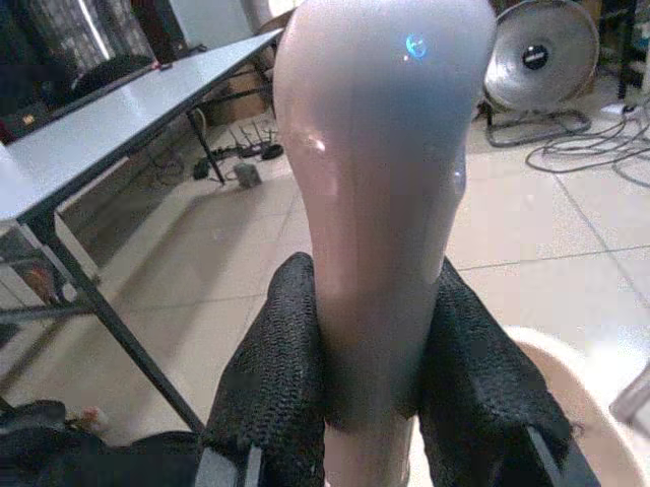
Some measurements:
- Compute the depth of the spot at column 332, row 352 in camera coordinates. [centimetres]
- The camera is 6.7 centimetres from the spot at column 332, row 352.
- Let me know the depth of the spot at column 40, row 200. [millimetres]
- The depth is 656 millimetres.
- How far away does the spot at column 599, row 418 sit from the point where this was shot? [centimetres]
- Around 29.5 centimetres.
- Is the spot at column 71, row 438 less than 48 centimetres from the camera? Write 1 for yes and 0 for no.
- 0
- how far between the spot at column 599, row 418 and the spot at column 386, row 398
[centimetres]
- I get 30.5 centimetres.
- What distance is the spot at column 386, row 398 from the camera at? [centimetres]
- 7.2 centimetres or so.
